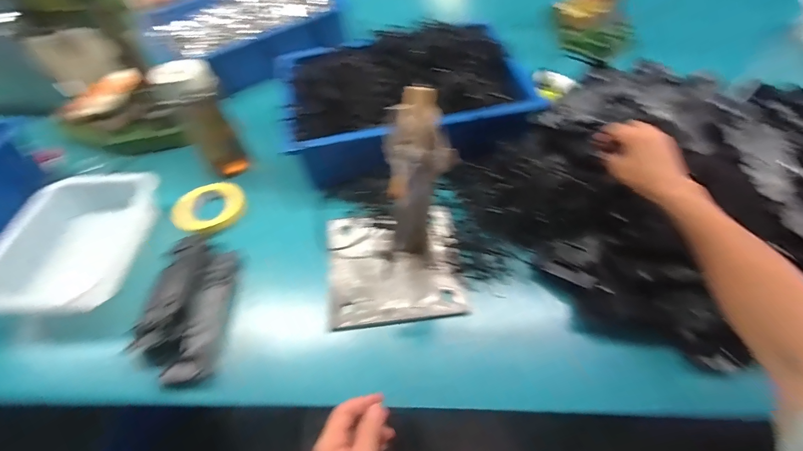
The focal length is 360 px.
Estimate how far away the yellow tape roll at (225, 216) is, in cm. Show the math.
Edges: (174, 225), (243, 190)
Real span ≈ 13.5 cm
Span in pixels = √((243 − 174)² + (225 − 190)²) = 77 px
Depth = focal length × real span ÷ span in pixels = 360 × 13.5 ÷ 77 = 63.1 cm
